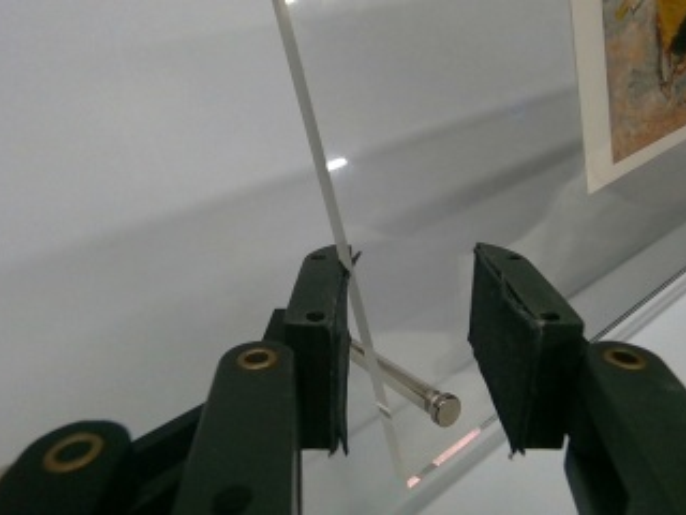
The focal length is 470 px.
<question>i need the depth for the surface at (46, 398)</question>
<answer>0.138 m</answer>
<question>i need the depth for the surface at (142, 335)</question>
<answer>0.154 m</answer>
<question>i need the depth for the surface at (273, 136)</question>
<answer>0.219 m</answer>
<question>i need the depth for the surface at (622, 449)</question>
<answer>0.055 m</answer>
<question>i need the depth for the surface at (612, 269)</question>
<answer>0.203 m</answer>
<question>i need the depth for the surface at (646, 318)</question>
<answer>0.188 m</answer>
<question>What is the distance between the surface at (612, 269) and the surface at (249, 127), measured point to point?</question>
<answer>0.178 m</answer>
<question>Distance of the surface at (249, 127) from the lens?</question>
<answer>0.220 m</answer>
